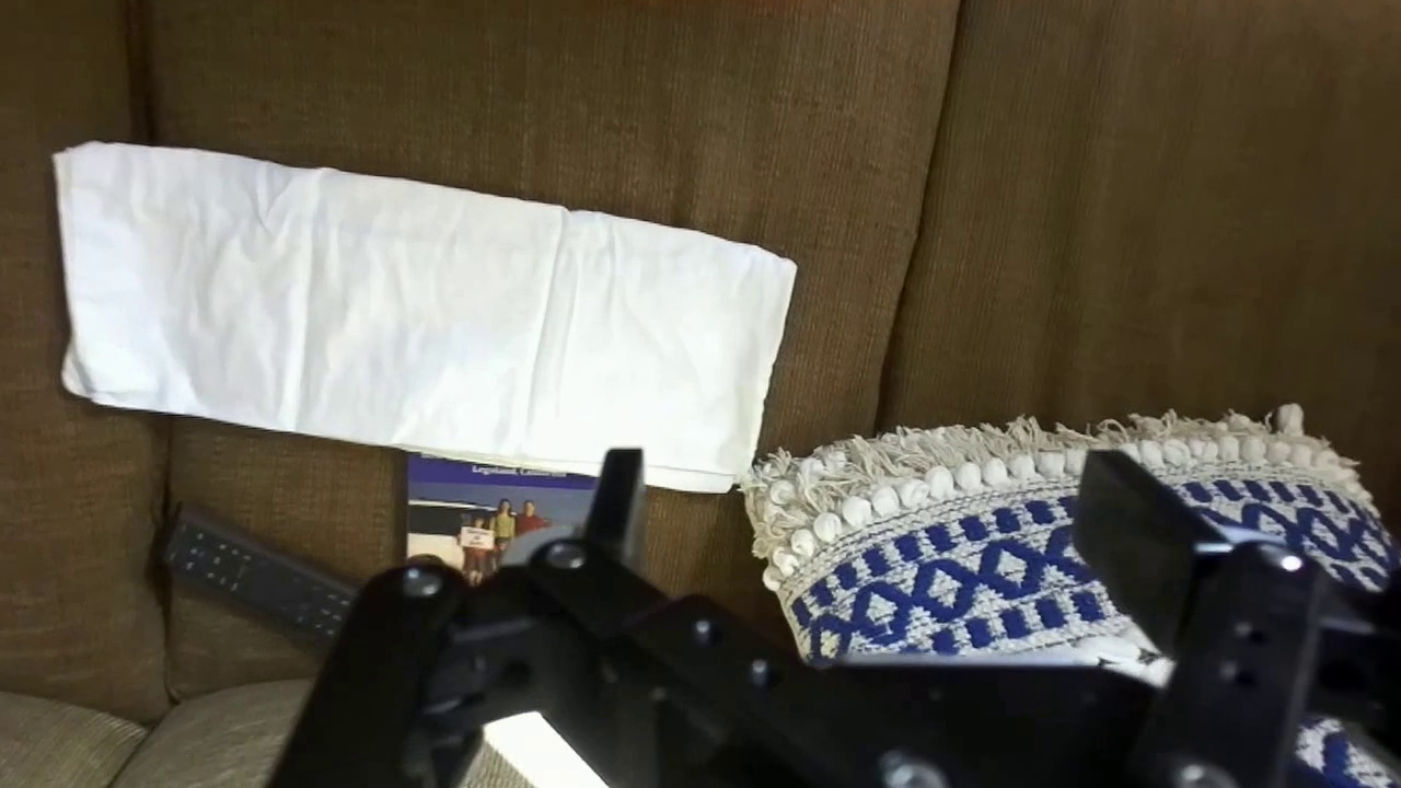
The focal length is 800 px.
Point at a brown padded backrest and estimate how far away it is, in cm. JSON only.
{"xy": [1155, 269], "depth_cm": 59.0}
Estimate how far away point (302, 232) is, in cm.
53.2
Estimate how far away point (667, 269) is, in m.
0.550
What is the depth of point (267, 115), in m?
0.526
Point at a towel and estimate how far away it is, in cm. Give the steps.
Location: (444, 321)
Endpoints: (64, 264), (771, 370)
Size in pixels = √((771 - 64)² + (370 - 264)²) = 715 px
True size ≈ 46.9 cm
Depth = focal length · true size / size in pixels = 800 · 46.9 / 715 = 52.5 cm
